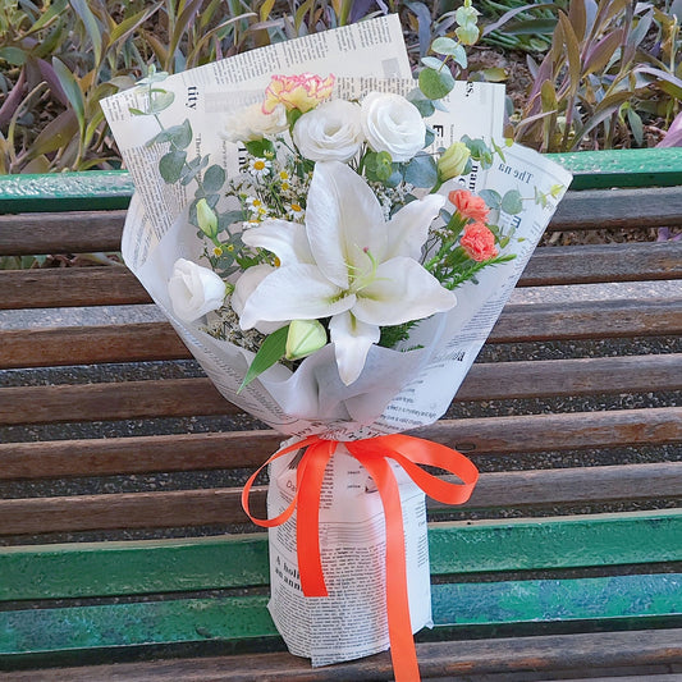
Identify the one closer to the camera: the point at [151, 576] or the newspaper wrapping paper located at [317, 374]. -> The newspaper wrapping paper located at [317, 374] is nearer.
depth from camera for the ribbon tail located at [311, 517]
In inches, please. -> Close to 49.4 inches.
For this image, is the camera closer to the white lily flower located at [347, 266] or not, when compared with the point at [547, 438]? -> yes
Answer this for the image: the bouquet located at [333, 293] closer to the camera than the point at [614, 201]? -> yes
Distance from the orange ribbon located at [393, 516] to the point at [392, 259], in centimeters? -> Estimated: 26.4 centimeters.
